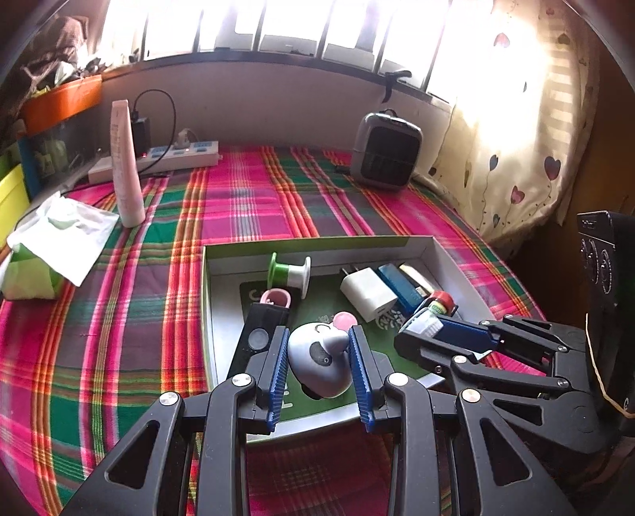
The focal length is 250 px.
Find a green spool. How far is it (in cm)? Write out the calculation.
Position in the image: (283, 273)
Edge pixels: (268, 272), (309, 278)
Span in the image = √((309 − 268)² + (278 − 272)²) = 41 px
Real span ≈ 3.1 cm
Distance = focal length × real span ÷ span in the image = 250 × 3.1 ÷ 41 = 18.9 cm
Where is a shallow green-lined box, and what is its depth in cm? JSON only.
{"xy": [317, 243], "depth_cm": 21.3}
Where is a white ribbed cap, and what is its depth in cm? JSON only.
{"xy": [422, 323], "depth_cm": 14.2}
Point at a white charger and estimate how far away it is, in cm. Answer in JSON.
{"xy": [367, 292], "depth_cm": 19.5}
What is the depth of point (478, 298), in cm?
20.4
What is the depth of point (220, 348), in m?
0.157
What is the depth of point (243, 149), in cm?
44.4
